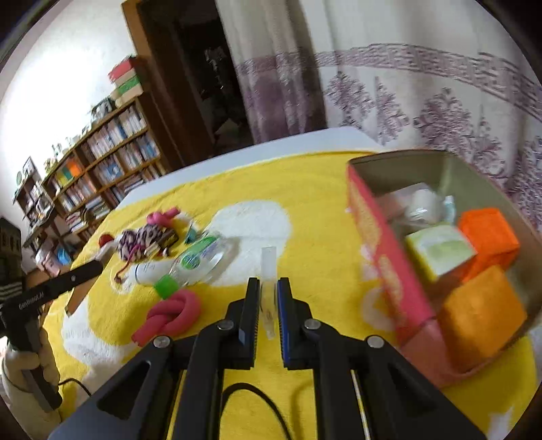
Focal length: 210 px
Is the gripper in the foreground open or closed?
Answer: The gripper is slightly open, with a gap between its fingers.
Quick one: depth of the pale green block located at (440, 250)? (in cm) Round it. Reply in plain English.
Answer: The pale green block located at (440, 250) is at a depth of 11 centimeters.
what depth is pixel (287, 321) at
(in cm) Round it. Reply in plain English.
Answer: The estimated depth of pixel (287, 321) from the camera is 8 centimeters.
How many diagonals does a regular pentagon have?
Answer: A regular pentagon has five diagonals.
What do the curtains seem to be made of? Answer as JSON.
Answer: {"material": "fabric"}
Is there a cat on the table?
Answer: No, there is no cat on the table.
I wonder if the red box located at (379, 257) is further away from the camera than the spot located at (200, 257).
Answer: no
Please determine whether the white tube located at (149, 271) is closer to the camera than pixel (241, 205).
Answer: yes
